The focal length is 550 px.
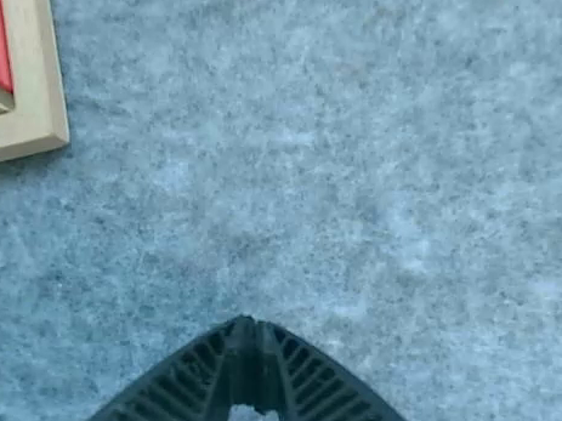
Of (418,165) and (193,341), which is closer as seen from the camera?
(193,341)

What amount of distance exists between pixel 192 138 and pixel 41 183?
0.043 m

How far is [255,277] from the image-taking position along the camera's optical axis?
140 mm

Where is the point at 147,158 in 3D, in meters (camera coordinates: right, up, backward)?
(-0.036, 0.014, -0.149)

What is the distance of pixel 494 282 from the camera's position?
0.440ft

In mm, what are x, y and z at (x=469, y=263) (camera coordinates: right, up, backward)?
(47, -13, -135)

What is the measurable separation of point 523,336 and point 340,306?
0.146 feet

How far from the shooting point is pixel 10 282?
0.478 feet

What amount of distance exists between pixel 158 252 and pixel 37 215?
0.035m

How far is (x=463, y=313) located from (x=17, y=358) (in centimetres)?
11.4

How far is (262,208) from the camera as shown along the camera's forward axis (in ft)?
0.470

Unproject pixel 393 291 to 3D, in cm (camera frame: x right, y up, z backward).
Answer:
(2.8, -2.0, -13.6)

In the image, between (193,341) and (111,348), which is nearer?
(193,341)

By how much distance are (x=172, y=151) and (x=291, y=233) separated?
3.9cm

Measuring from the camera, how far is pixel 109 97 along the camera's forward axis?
0.153 meters

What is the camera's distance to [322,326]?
13.6cm

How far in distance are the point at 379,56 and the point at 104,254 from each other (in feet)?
0.295

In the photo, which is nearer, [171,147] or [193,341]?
[193,341]

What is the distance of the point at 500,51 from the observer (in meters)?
0.145

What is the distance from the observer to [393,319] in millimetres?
135

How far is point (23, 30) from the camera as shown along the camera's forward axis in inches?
5.87
